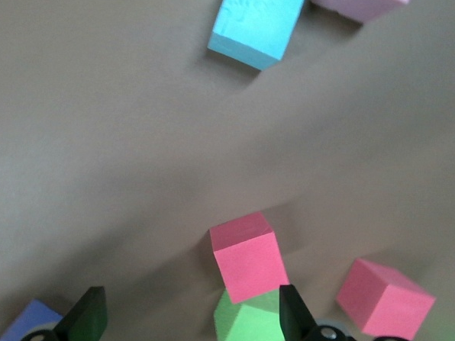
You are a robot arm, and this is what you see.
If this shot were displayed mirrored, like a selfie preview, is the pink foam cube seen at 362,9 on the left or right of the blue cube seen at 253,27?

Left

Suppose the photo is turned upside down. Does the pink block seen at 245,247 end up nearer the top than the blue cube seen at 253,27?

Yes

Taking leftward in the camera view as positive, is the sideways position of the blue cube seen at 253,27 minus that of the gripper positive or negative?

Negative

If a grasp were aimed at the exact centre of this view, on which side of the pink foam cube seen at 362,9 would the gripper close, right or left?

Left

